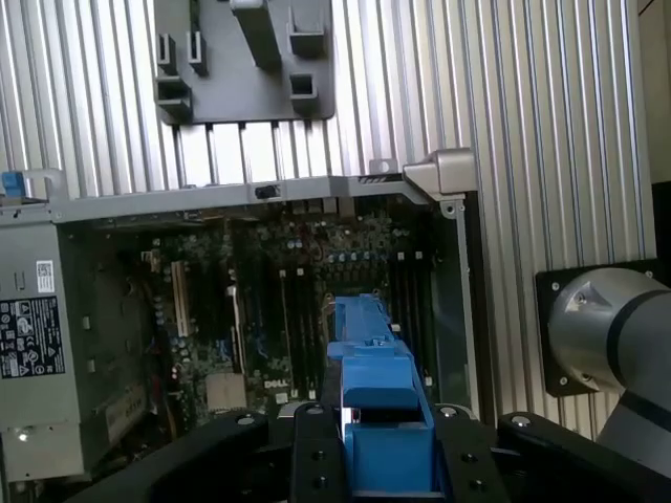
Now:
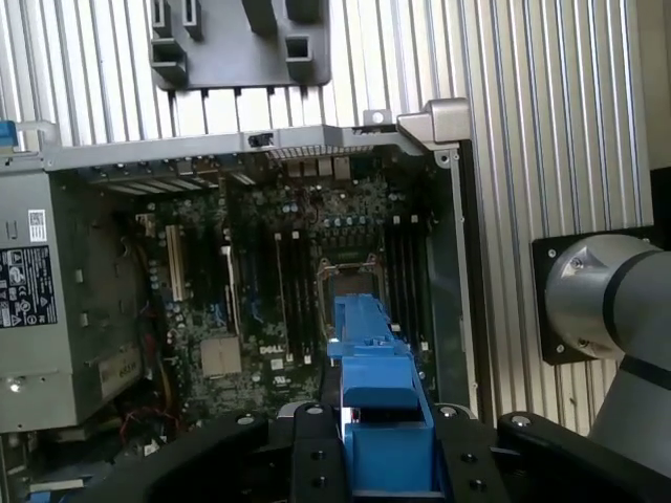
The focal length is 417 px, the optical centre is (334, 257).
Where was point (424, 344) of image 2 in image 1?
[428, 379]
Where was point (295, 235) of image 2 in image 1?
[299, 272]
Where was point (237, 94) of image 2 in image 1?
[241, 128]
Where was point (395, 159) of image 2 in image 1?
[400, 201]
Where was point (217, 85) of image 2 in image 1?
[222, 120]
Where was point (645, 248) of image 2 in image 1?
[649, 287]
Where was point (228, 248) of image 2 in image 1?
[233, 289]
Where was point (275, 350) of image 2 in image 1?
[279, 384]
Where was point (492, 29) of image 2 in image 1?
[496, 63]
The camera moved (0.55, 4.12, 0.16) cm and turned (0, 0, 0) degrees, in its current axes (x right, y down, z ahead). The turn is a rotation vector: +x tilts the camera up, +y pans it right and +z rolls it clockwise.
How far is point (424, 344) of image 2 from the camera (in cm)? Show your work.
Match in image 1: (428, 379)
Lens distortion: small
Without the rotation = (428, 379) rotated by (0, 0, 0) degrees = (428, 379)
Shift in y = 379 - 344 = 35 px
Pixels from centre = 379 - 257 = 122 px
Depth = (focal length * move down - pixels from centre * move ahead) / shift = (417 * 4.12 - 122 * 0.16) / 35 = (1718.04 - 19.52) / 35 = 1698.52 / 35 = 48.5 cm
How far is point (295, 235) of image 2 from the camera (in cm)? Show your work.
Match in image 1: (299, 272)
Lens distortion: small
Without the rotation = (299, 272) rotated by (0, 0, 0) degrees = (299, 272)
Shift in y = 272 - 235 = 37 px
Pixels from centre = 272 - 257 = 15 px
Depth = (focal length * move down - pixels from centre * move ahead) / shift = (417 * 4.12 - 15 * 0.16) / 37 = (1718.04 - 2.4) / 37 = 1715.64 / 37 = 46.4 cm
